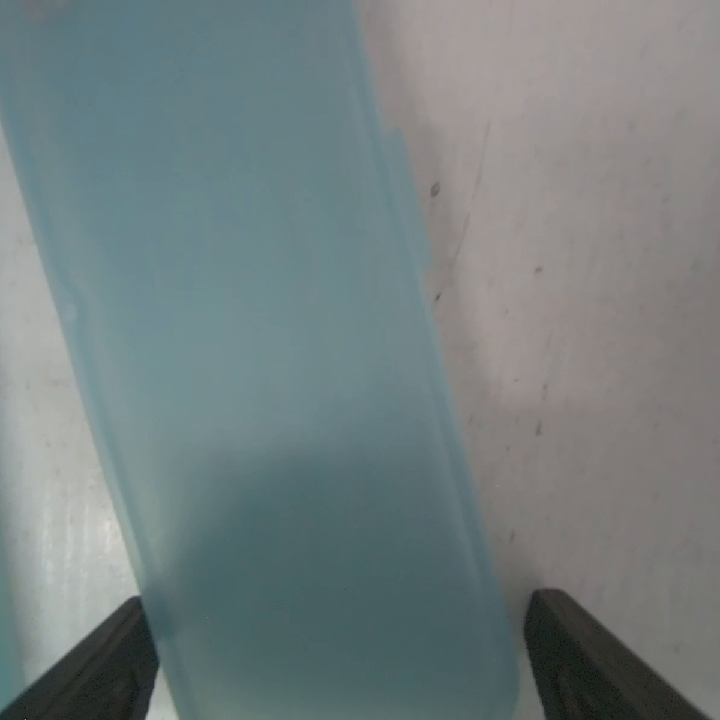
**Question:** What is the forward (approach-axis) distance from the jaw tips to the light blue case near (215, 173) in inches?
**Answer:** Roughly 1.5 inches ahead of the tips.

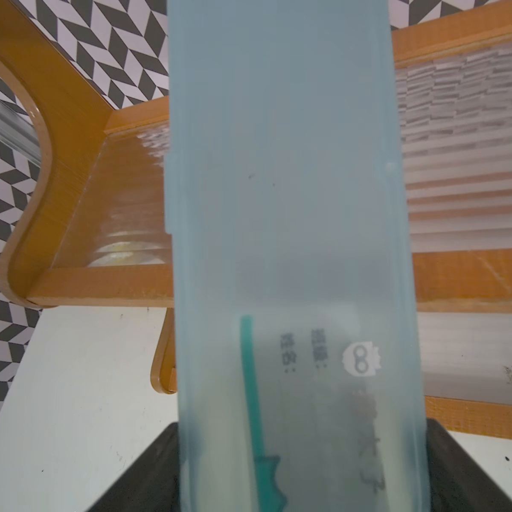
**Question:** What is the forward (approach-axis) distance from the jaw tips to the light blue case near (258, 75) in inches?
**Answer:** Roughly 2.1 inches ahead of the tips.

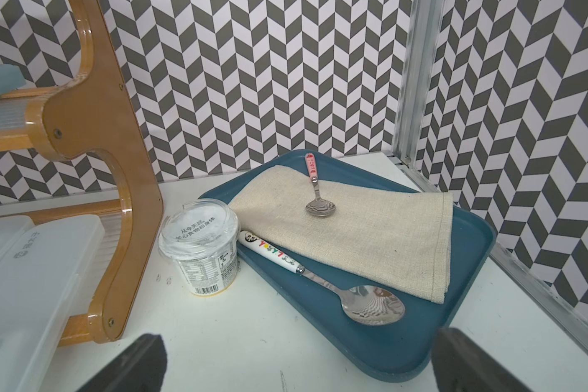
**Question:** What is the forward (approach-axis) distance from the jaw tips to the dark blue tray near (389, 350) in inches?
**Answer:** Roughly 2.7 inches ahead of the tips.

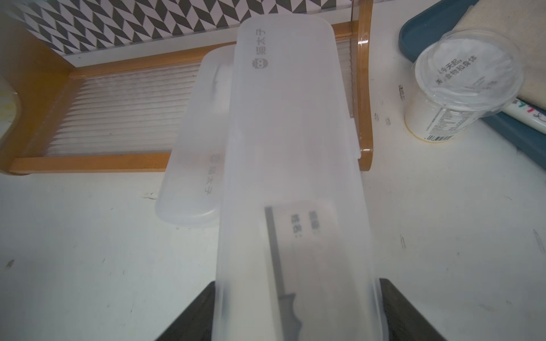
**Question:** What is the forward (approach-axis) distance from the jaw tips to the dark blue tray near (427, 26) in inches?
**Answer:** Roughly 9.1 inches ahead of the tips.

